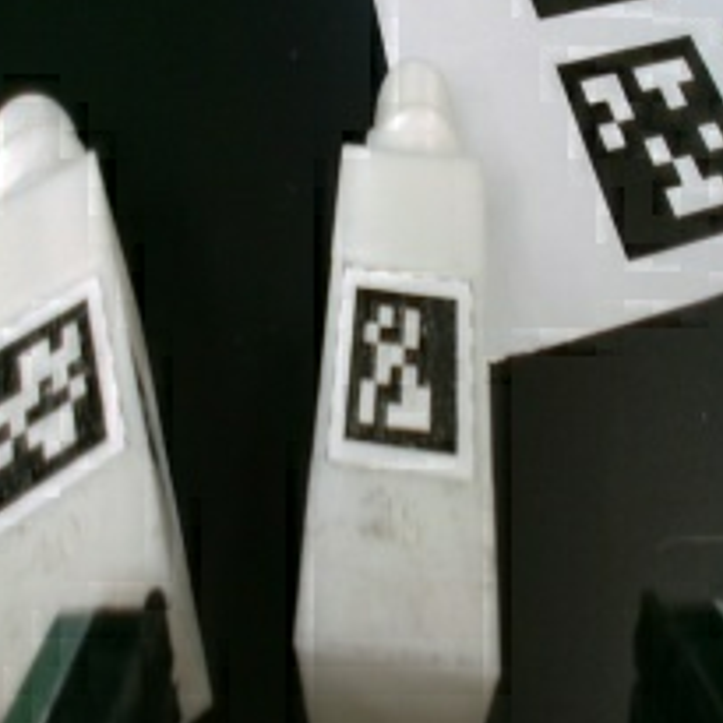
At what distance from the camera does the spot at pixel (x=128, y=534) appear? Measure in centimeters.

Approx. 9.0 cm.

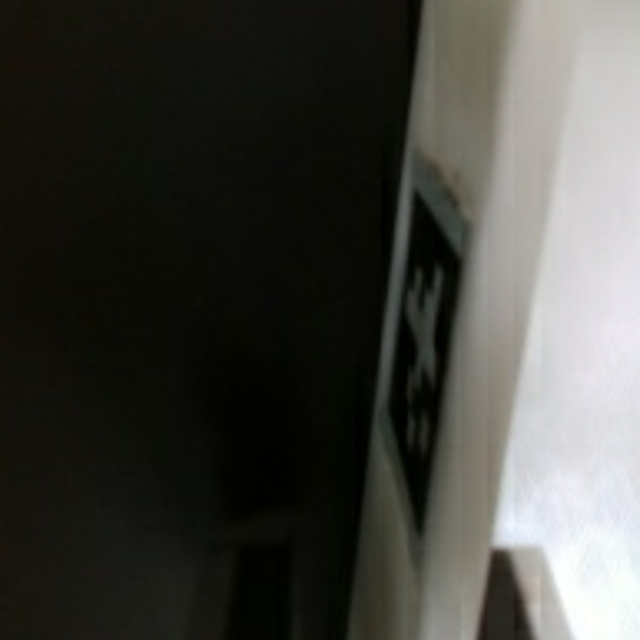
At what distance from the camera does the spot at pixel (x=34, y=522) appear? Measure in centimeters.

Approx. 8.5 cm.

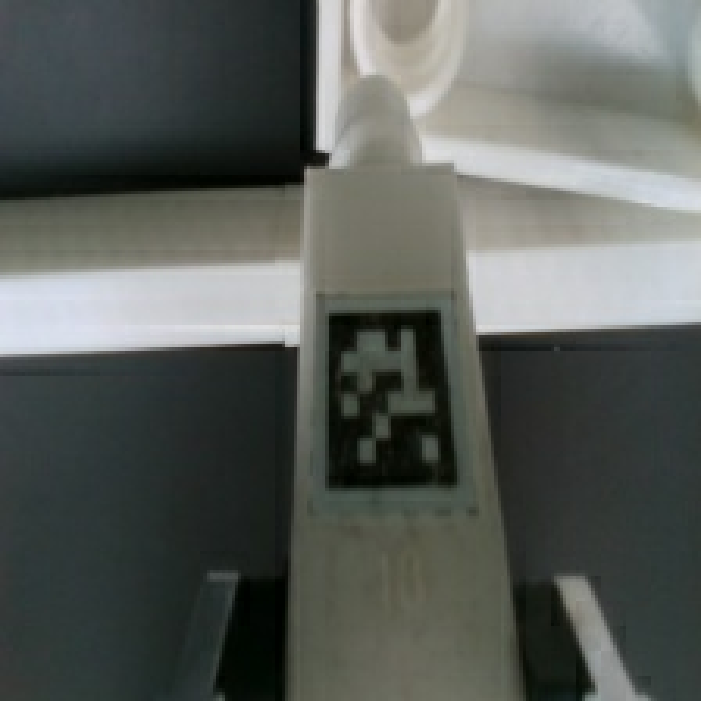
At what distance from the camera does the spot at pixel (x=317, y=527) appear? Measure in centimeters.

Approx. 6.6 cm.

